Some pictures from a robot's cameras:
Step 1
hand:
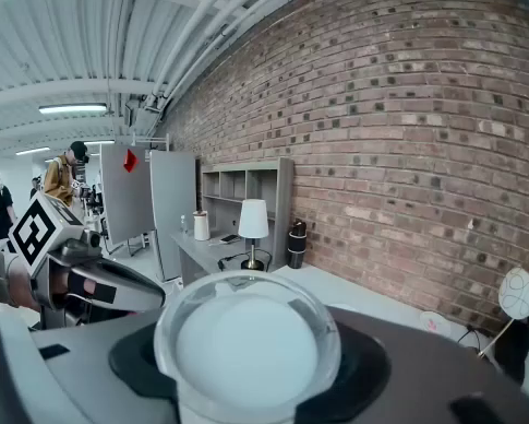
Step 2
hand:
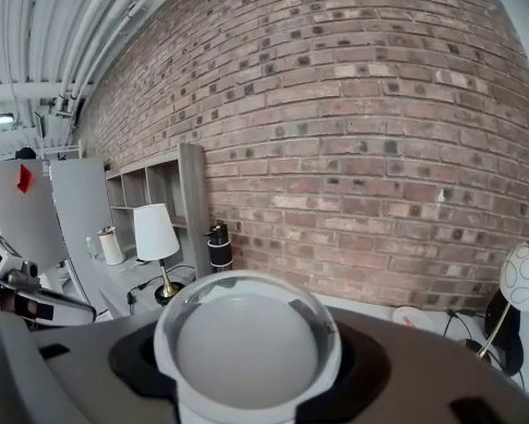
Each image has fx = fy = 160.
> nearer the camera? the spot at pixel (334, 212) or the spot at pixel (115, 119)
spot at pixel (334, 212)
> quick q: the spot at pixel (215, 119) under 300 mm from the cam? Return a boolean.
False
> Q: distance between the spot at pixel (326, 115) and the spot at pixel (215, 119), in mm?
426
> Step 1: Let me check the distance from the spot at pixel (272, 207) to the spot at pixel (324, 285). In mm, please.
560
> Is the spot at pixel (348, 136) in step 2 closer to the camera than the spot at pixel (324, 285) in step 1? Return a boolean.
True
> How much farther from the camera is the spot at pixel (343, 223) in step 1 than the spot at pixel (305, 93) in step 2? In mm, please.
307
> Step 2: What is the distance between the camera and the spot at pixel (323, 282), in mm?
571
